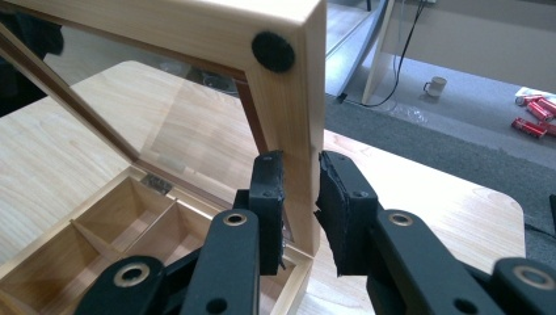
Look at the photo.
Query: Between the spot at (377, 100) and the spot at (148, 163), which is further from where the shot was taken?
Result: the spot at (377, 100)
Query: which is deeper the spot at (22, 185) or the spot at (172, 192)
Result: the spot at (22, 185)
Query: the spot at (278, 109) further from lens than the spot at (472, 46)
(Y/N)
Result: N
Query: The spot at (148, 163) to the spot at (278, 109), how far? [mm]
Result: 272 mm
